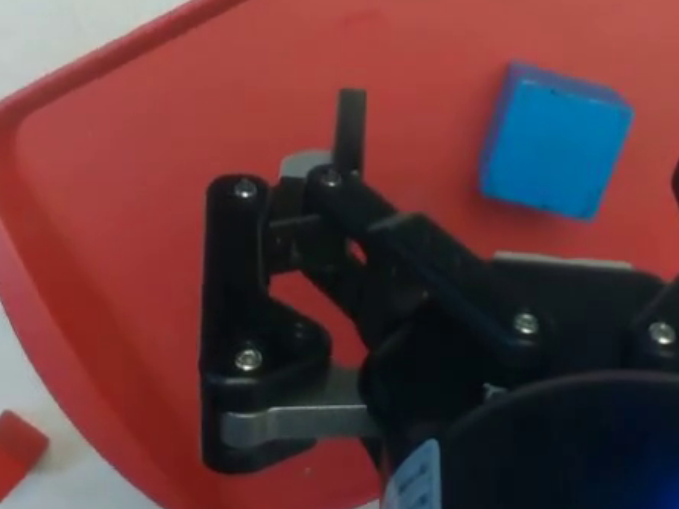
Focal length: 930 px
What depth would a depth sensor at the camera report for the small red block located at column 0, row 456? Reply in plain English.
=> Around 0.478 metres.
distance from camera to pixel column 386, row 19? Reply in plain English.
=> The camera is 0.409 metres from pixel column 386, row 19.
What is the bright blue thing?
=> It is a cube-shaped block.
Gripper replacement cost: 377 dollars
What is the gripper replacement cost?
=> The gripper replacement cost is 377 dollars.
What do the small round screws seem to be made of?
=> They seem to be made of metal.
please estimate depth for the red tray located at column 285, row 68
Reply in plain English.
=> About 0.420 metres.
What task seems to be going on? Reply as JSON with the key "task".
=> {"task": "moving blocks into or out of a tray"}
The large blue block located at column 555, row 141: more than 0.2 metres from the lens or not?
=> yes
